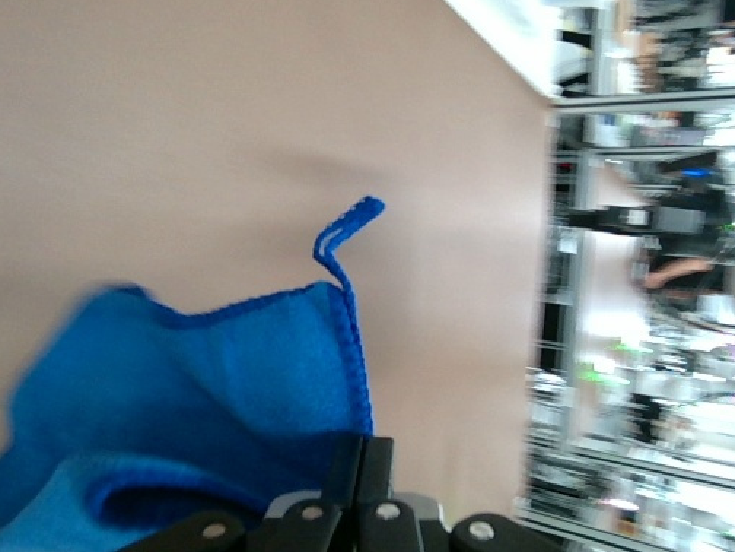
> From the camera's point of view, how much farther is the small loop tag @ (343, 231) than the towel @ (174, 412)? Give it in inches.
About 1.7 inches.
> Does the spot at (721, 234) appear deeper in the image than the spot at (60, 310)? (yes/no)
Yes
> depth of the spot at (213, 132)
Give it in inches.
Around 21.6 inches.
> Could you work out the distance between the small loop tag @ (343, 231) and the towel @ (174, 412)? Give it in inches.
Straight line: 3.4 inches.
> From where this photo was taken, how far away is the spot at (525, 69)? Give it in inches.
52.4 inches or so.
